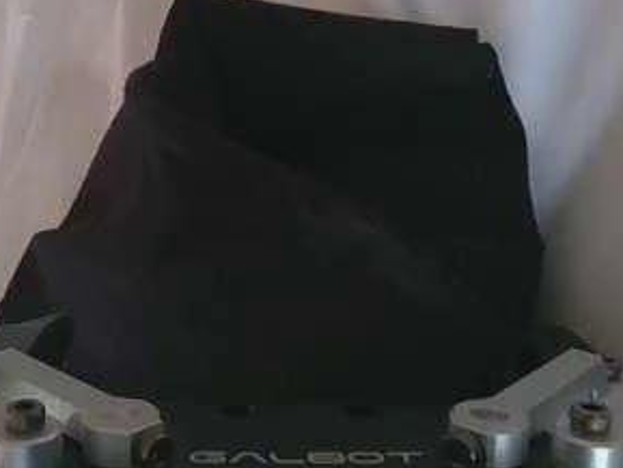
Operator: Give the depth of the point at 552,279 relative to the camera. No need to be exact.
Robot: Approximately 183 millimeters
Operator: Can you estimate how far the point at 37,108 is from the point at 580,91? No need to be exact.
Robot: Approximately 313 millimeters
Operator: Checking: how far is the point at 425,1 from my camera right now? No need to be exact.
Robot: Approximately 230 millimeters
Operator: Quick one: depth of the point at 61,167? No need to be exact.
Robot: Approximately 374 millimeters
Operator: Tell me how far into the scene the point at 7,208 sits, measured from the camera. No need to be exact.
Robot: Approximately 399 millimeters
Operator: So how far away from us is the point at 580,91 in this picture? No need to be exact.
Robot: Approximately 183 millimeters
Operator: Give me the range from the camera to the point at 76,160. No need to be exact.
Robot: Approximately 365 millimeters
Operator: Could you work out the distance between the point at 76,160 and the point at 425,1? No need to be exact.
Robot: Approximately 194 millimeters
